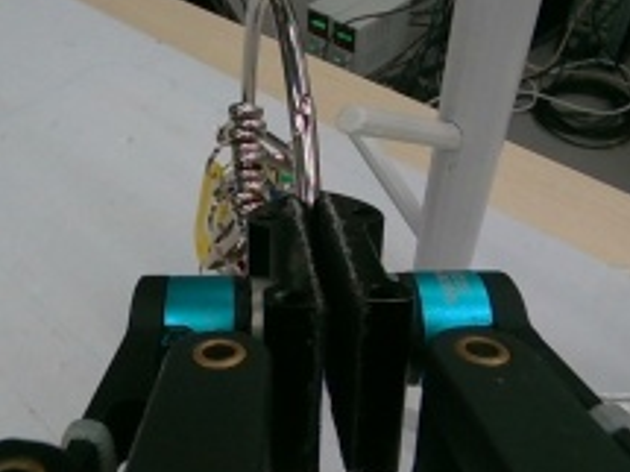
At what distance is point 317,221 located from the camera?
4.34 inches

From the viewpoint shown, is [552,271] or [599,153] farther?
[599,153]

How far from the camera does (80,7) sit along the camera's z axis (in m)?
0.523

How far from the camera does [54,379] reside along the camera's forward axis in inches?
11.06

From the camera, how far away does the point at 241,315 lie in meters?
0.088

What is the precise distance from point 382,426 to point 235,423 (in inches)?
1.18

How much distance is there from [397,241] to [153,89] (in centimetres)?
21.5

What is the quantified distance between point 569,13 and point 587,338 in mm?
1564

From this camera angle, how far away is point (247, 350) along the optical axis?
71mm

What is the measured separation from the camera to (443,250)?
8.29 inches

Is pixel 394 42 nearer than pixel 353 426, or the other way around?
pixel 353 426

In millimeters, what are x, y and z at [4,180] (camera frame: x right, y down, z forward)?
(-191, -34, 371)

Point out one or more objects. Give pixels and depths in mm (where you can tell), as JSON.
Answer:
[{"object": "silver key ring", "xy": [279, 63]}, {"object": "short side peg", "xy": [399, 127], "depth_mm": 160}, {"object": "keys", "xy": [218, 209]}]

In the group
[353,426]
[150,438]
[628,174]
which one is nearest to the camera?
[150,438]

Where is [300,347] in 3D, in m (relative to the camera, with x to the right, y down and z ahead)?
(-0.002, 0.014, 0.081)

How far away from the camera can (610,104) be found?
1.635m

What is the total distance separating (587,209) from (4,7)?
0.489 metres

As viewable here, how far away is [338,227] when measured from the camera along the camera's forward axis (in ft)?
0.320
